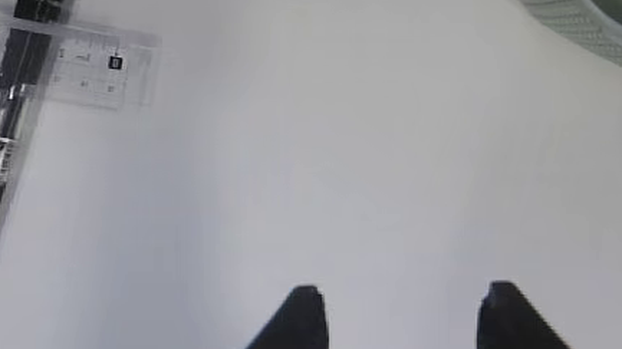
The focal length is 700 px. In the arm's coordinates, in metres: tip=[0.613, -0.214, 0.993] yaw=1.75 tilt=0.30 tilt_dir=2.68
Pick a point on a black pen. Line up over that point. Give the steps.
Black pen: pixel (3, 127)
Spot straight below the gripper: (308, 133)
Error right in the picture ≈ -0.121 m
Error up in the picture ≈ 0.008 m
Picture right, in the arm's axes = (cos(yaw), sin(yaw)) = (cos(1.75), sin(1.75)) = (-0.178, 0.984)
Picture up, in the arm's axes = (-sin(yaw), cos(yaw)) = (-0.984, -0.178)
Move = error right × picture right + error up × picture up = -0.121 × (-0.178, 0.984) + 0.008 × (-0.984, -0.178) = (0.014, -0.120) m
Goal = tip + move = (0.613, -0.214) + (0.014, -0.120) = (0.627, -0.334) m
Length of the move = √(0.014² + (-0.120)²) = 0.121 m
Lined up already (within 0.02 m)? 0.121 ≥ 0.02, so no
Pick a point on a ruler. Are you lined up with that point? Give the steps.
Ruler: pixel (88, 68)
Spot straight below the gripper: (308, 133)
Error right in the picture ≈ -0.087 m
Error up in the picture ≈ 0.030 m
Picture right, in the arm's axes = (cos(yaw), sin(yaw)) = (cos(1.75), sin(1.75)) = (-0.178, 0.984)
Picture up, in the arm's axes = (-sin(yaw), cos(yaw)) = (-0.984, -0.178)
Move = error right × picture right + error up × picture up = -0.087 × (-0.178, 0.984) + 0.030 × (-0.984, -0.178) = (-0.014, -0.091) m
Goal = tip + move = (0.613, -0.214) + (-0.014, -0.091) = (0.599, -0.305) m
Length of the move = √((-0.014)² + (-0.091)²) = 0.092 m
Lined up (within 0.02 m)? 0.092 ≥ 0.02, so no
